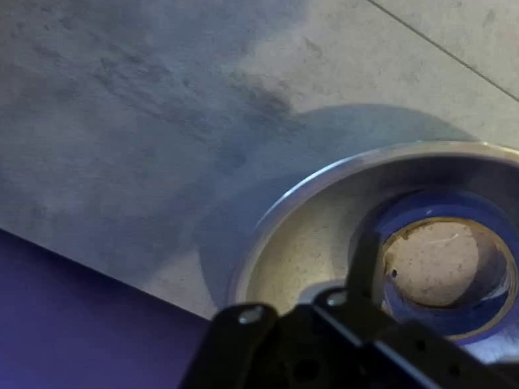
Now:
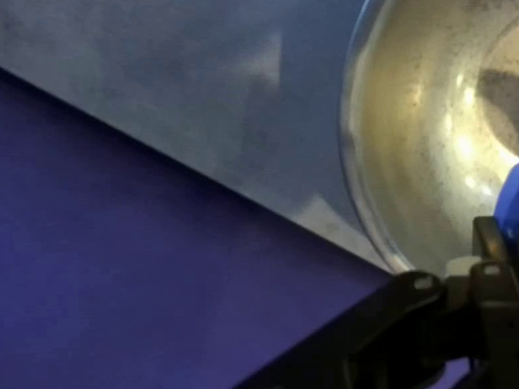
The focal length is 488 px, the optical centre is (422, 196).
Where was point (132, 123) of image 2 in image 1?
[130, 277]
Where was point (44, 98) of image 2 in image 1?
[56, 259]
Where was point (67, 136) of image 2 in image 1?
[75, 292]
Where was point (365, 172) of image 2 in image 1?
hidden
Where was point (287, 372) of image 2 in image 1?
on the gripper
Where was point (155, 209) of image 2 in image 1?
[150, 351]
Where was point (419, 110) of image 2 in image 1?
hidden
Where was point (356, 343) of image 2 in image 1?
on the gripper
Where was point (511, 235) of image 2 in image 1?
on the gripper
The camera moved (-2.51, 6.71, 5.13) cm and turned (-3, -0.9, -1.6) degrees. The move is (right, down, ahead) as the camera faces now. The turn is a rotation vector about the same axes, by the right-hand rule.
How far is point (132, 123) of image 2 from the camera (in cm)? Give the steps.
Match in image 1: (130, 277)
Lens distortion: small
Without the rotation = (130, 277) rotated by (3, 0.9, 1.6) degrees = (140, 242)
Disparity in y = 242 - 123 = 119 px
Pixels from centre = 242 - 196 = 46 px
Depth = (focal length · move down - pixels from centre · move ahead) / disparity = (488 · 6.71 - 46 · 5.13) / 119 = (3274.48 - 235.98) / 119 = 3038.5 / 119 = 25.5 cm
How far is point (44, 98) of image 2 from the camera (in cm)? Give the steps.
Match in image 1: (56, 259)
Lens distortion: small
Without the rotation = (56, 259) rotated by (3, 0.9, 1.6) degrees = (68, 223)
Disparity in y = 223 - 98 = 125 px
Pixels from centre = 223 - 196 = 27 px
Depth = (focal length · move down - pixels from centre · move ahead) / disparity = (488 · 6.71 - 27 · 5.13) / 125 = (3274.48 - 138.51) / 125 = 3135.97 / 125 = 25.1 cm
